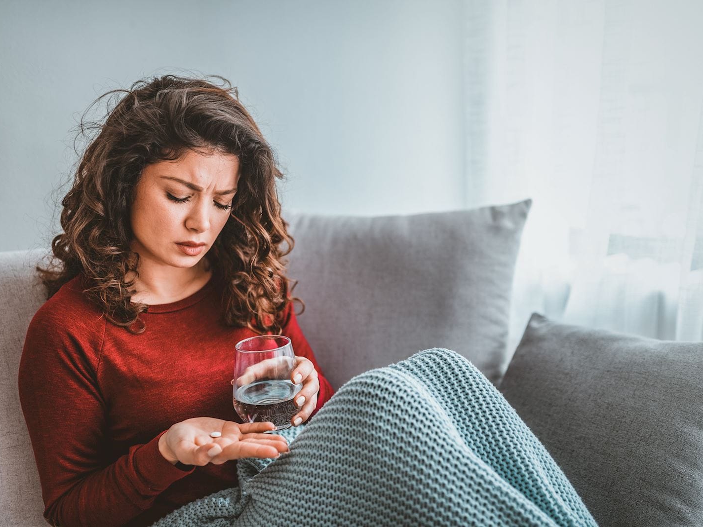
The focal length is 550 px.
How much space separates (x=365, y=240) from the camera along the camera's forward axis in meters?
1.39

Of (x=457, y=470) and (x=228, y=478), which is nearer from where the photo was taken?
(x=457, y=470)

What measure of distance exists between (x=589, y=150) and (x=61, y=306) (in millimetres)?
1276

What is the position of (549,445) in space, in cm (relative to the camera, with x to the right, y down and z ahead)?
(37, 34, 104)

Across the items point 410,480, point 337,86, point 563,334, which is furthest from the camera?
point 337,86

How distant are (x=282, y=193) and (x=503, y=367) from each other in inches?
31.0

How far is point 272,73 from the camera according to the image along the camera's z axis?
1.64 m

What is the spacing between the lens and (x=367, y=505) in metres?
0.75

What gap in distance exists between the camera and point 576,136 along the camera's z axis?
4.79 ft

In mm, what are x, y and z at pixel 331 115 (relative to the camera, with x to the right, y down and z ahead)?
(-62, -464, 1740)

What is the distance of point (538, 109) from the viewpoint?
5.06 ft

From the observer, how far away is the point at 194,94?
1014 millimetres

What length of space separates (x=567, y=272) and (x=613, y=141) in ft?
1.23

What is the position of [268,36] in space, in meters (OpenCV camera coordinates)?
(-0.24, -0.66, 1.61)

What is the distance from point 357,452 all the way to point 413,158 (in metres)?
1.23

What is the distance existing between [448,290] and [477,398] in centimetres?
49

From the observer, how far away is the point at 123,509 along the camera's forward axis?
0.92 meters

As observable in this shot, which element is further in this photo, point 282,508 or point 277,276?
point 277,276

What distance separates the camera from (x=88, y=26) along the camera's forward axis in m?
1.37

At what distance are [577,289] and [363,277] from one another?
598 mm

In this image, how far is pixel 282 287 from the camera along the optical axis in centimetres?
128

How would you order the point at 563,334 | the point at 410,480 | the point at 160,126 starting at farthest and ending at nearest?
the point at 563,334
the point at 160,126
the point at 410,480

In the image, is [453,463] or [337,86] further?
[337,86]
